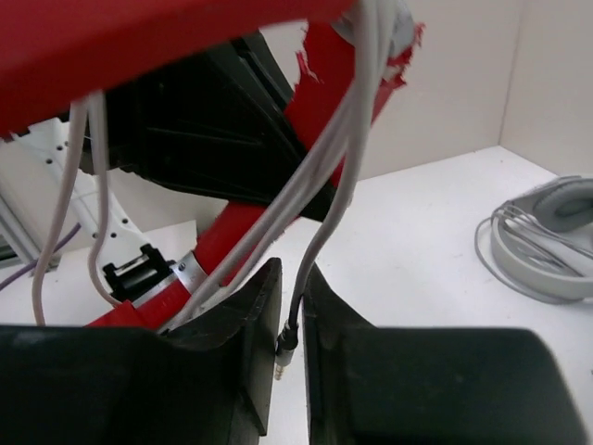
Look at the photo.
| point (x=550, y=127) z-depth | 72.5 cm. |
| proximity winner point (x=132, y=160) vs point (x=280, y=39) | Point (x=132, y=160). |
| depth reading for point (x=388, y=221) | 68.4 cm. |
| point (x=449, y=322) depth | 48.5 cm. |
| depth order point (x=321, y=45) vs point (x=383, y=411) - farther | Point (x=321, y=45). |
